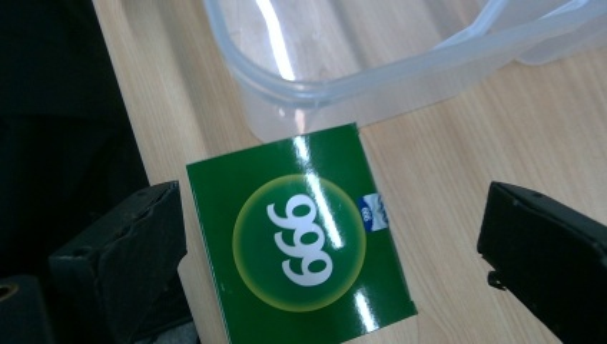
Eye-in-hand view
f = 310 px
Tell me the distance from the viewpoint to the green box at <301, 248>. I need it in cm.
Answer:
12.4 cm
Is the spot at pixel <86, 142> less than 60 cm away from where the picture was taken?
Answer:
yes
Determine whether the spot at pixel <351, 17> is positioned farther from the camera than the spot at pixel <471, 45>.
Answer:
yes
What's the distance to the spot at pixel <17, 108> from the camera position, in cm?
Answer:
19.4 cm
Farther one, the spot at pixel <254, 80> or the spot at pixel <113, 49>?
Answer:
the spot at pixel <113, 49>
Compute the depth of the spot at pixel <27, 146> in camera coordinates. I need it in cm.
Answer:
20.0 cm
